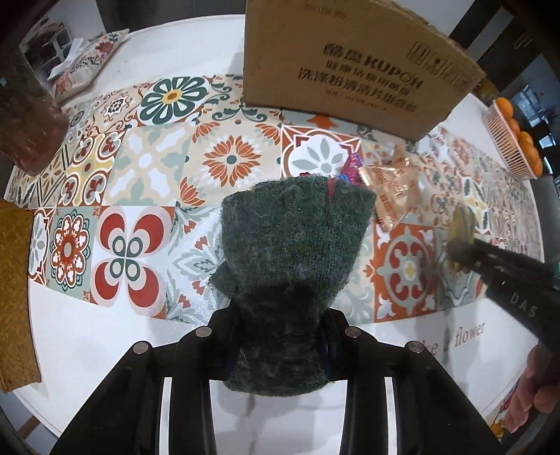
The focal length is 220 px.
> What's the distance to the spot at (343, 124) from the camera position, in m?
The spot at (343, 124) sits about 0.22 m away.
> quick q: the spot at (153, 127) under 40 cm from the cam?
Yes.
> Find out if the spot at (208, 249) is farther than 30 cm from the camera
No.
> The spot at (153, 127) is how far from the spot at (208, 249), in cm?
Approximately 16 cm.
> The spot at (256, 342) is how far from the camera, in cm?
The depth is 9 cm.
